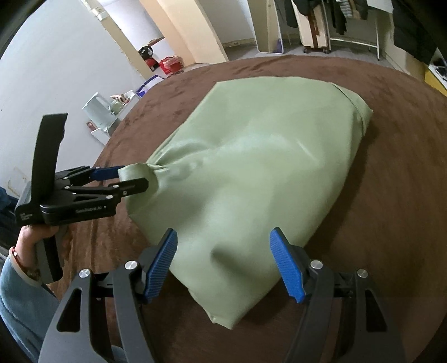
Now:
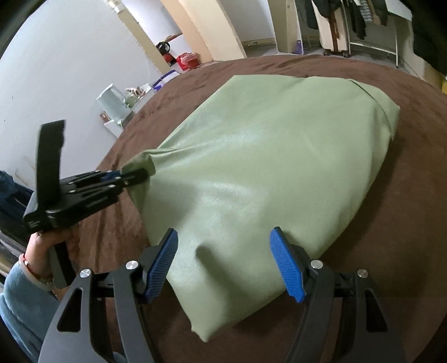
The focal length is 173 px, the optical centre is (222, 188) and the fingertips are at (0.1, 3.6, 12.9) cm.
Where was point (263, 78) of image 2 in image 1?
[244, 82]
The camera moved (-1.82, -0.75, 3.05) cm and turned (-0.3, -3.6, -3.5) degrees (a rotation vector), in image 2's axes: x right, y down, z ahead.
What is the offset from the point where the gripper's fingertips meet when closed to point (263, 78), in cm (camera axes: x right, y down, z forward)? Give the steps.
Match in image 1: (244, 82)
Lens distortion: too large to triangulate
Depth ~ 22.2 cm
Right of the camera ~ 6.2 cm
Down from the camera ~ -16.9 cm
From the fingertips = (right, down, depth) - fingertips = (6.2, -16.9, 22.2) - (0.1, 3.6, 12.9) = (6.1, -20.5, 9.3) cm
Is that point where the fingertips would close? no
